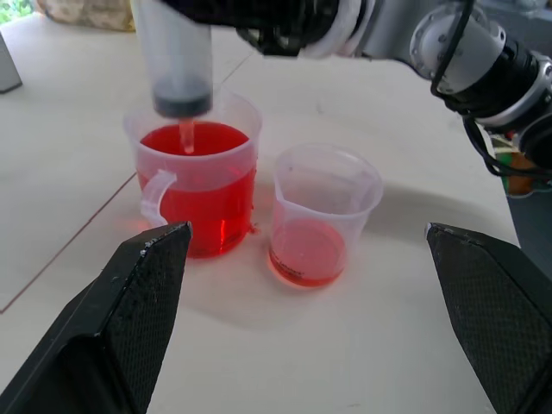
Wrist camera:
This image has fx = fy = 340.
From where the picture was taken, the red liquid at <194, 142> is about 25.6 cm away.
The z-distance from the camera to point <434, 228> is 9.6 cm.
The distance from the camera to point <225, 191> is 22.3 cm.
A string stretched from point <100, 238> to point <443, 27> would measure 29.4 cm.
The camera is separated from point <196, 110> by 22.8 cm.
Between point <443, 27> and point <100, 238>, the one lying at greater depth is point <100, 238>.
